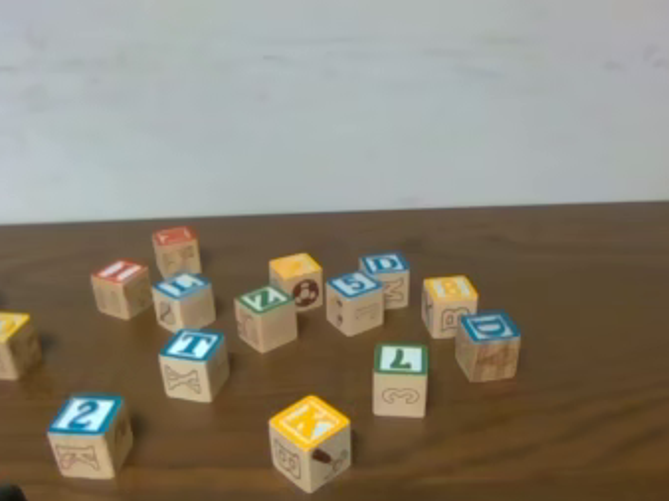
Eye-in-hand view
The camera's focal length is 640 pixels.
Which one's further back, the block seen at column 307, row 428 or the plain yellow-faced cube seen at column 448, row 300?
A. the block
B. the plain yellow-faced cube
B.

Jaw opening for the block seen at column 307, row 428?
A. 4.6 cm
B. 9.4 cm
A.

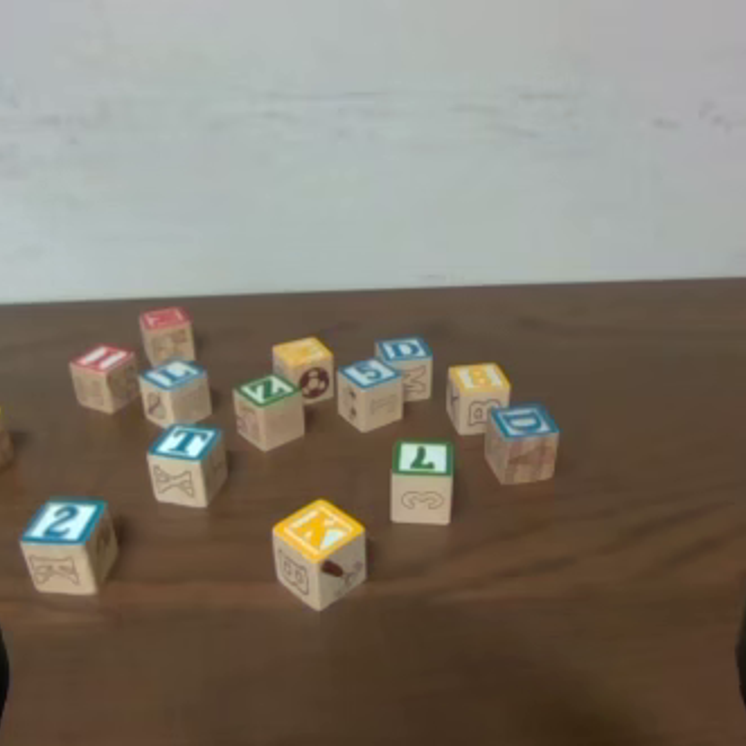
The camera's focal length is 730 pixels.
Jaw opening for the plain-sided cube seen at column 321, row 571?
A. 4.3 cm
B. 2.1 cm
A.

